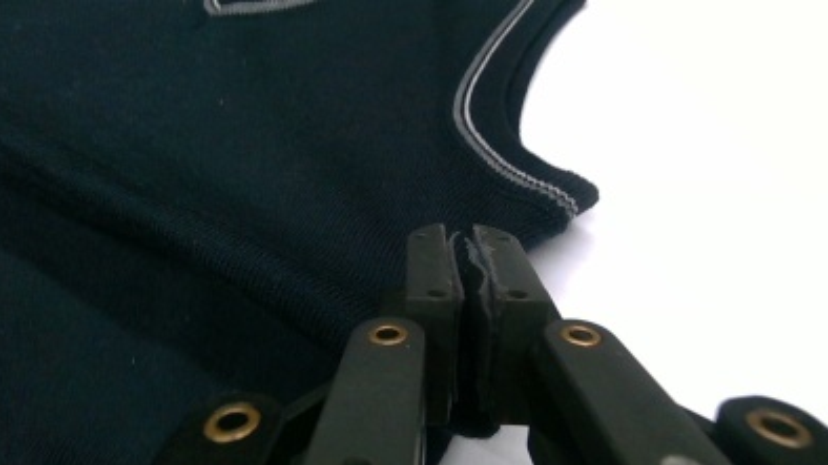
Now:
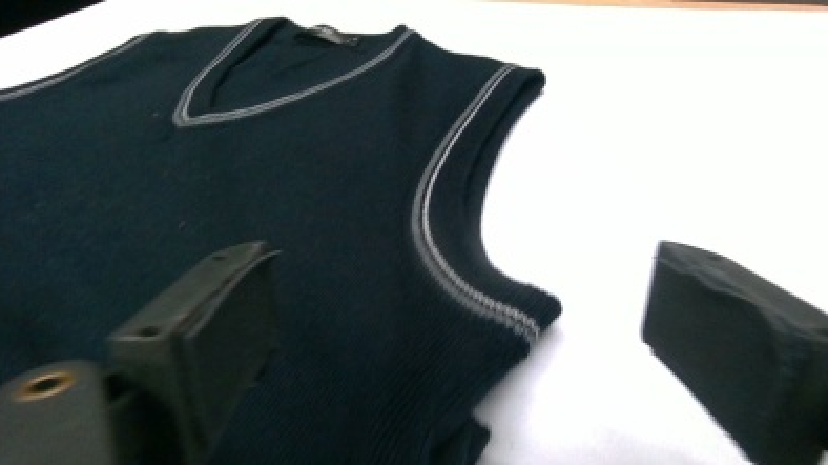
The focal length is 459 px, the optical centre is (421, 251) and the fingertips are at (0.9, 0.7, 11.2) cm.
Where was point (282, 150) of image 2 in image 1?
[317, 50]
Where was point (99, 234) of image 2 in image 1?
[141, 111]
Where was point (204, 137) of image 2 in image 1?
[238, 27]
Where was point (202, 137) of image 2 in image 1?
[236, 27]
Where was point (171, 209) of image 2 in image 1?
[209, 90]
